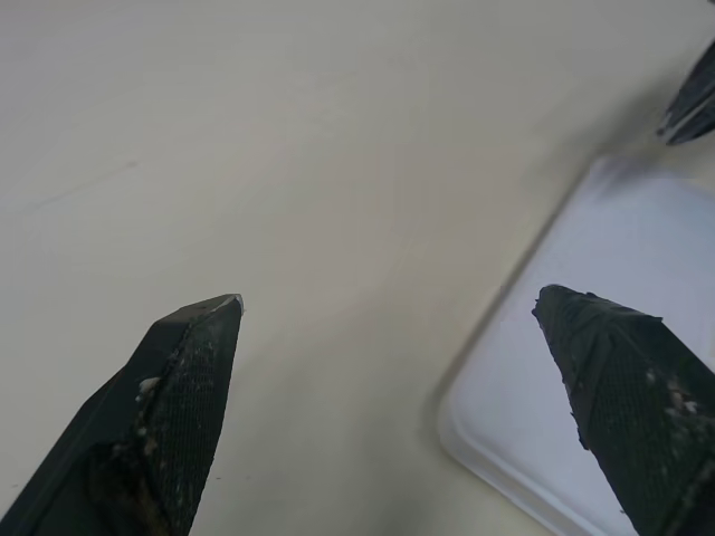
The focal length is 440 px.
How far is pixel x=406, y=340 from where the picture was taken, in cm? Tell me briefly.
The range from the camera to pixel x=406, y=340 is 19.7cm.
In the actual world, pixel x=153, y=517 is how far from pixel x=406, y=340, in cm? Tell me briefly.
The segment joining pixel x=153, y=517 and pixel x=406, y=340 has a length of 14.5cm.
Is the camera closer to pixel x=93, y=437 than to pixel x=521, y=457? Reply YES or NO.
YES.
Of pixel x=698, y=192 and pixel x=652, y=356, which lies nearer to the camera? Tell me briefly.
Between pixel x=698, y=192 and pixel x=652, y=356, the one that comes first in depth is pixel x=652, y=356.
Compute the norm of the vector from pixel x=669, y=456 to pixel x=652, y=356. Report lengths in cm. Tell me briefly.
distance from pixel x=669, y=456 to pixel x=652, y=356 is roughly 1.4cm
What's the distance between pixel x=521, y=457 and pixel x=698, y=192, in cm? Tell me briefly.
The distance separating pixel x=521, y=457 and pixel x=698, y=192 is roughly 20.6cm.
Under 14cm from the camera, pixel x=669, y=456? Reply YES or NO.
YES.
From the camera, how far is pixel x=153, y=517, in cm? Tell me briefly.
The camera sees pixel x=153, y=517 at a depth of 6.1cm.
